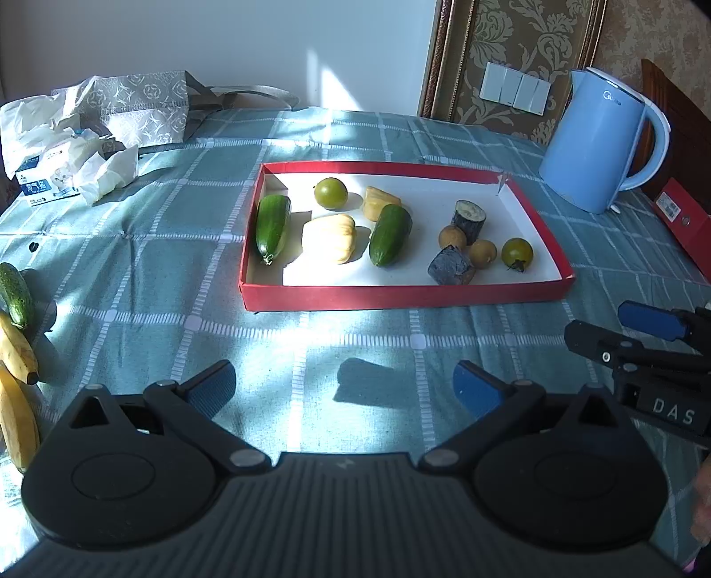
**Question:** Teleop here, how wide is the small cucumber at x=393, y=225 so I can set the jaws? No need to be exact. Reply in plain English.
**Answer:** 0.03 meters or so.

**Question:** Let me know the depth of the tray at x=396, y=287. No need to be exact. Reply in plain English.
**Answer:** Roughly 0.25 meters from the viewpoint.

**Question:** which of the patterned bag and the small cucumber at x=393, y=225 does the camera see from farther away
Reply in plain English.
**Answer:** That's the patterned bag.

